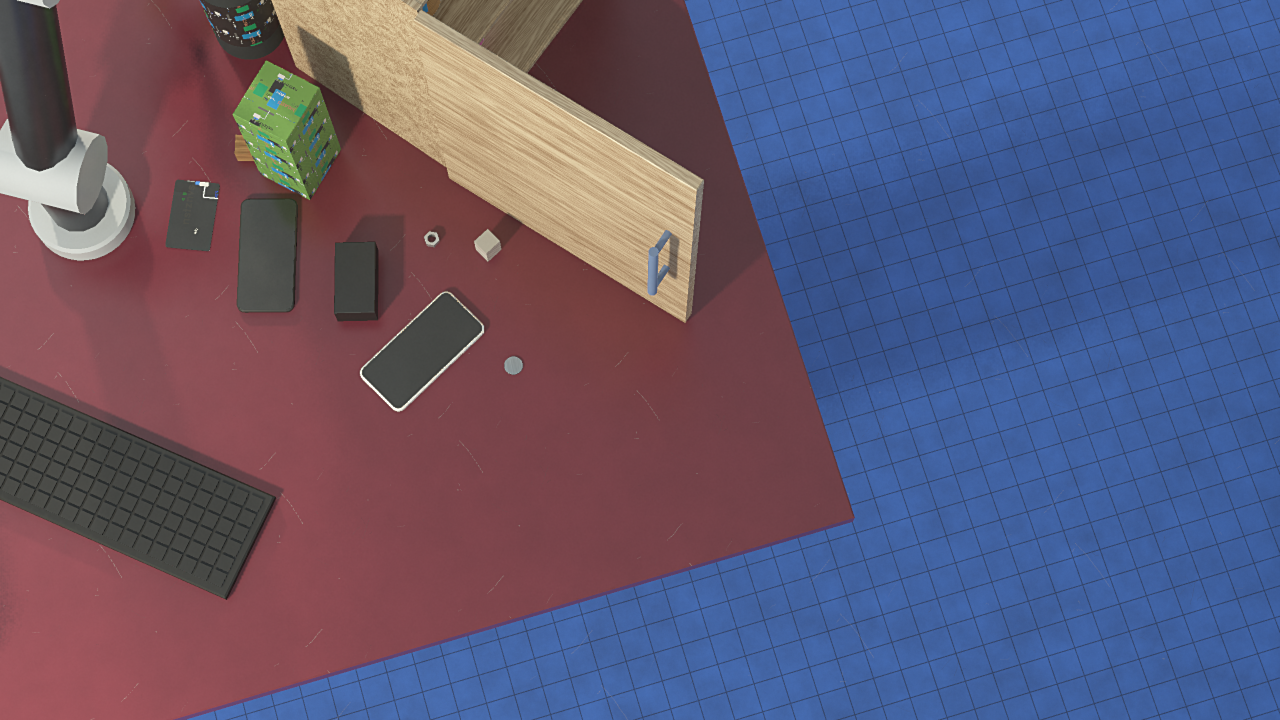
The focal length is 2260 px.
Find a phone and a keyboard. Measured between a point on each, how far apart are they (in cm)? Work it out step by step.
Phone: pixel (422, 351), depth ≈ 266.9 cm
Keyboard: pixel (126, 491), depth ≈ 261.8 cm
Offset across the image ≈ 37.4 cm
Depth offset = 266.9 - 261.8 = 5.1 cm
Total distance = √(offset across the image² + depth offset²) = √(37.4² + 5.1²) = 37.7 cm
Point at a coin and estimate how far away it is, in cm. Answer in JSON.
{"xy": [513, 365], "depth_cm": 267.1}
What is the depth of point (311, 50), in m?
2.66
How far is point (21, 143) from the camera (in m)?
2.48
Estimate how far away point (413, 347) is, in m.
2.67
